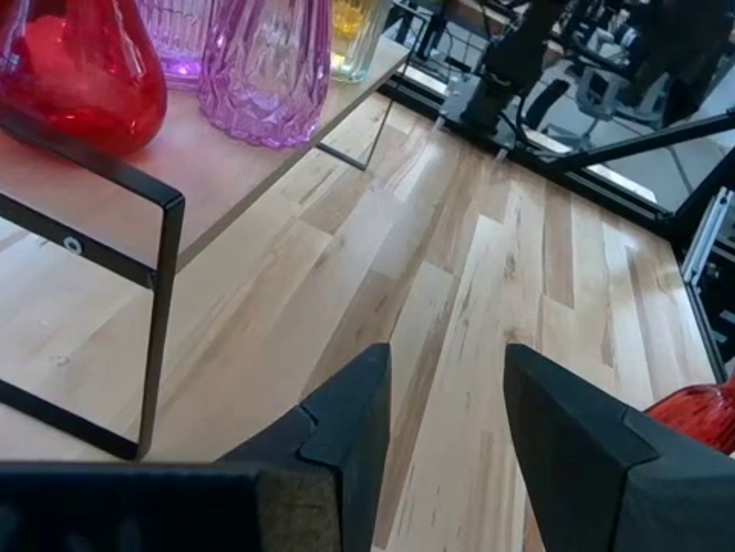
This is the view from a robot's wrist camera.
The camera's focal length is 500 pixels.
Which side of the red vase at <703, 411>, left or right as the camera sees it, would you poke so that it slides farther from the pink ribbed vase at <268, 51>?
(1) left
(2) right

1

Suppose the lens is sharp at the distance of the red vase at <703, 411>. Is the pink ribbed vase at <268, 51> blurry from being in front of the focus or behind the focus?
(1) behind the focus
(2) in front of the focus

2

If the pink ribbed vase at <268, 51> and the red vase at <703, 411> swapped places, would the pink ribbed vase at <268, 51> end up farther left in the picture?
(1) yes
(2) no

2

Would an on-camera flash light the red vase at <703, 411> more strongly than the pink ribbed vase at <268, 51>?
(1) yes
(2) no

2

